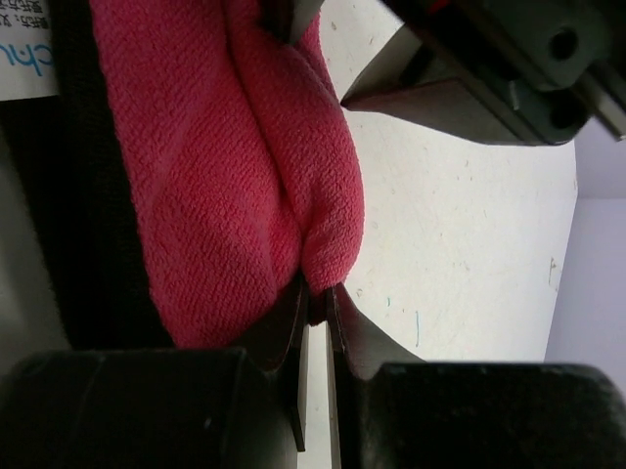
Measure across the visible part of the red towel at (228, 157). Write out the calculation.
Real size ≈ 6.8 cm
Endpoints: (129, 179), (349, 131)
Apparent size = √((349 − 129)² + (179 − 131)²) = 225 px
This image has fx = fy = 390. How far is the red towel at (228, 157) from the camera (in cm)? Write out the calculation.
Depth = focal length × real size / apparent size = 390 × 6.8 / 225 = 11.8 cm
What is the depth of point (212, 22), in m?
0.11
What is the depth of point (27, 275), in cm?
8.8
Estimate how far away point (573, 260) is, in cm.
73.0
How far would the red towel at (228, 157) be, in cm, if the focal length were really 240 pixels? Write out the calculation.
Depth = focal length × real size / apparent size = 240 × 6.8 / 225 = 7.3 cm
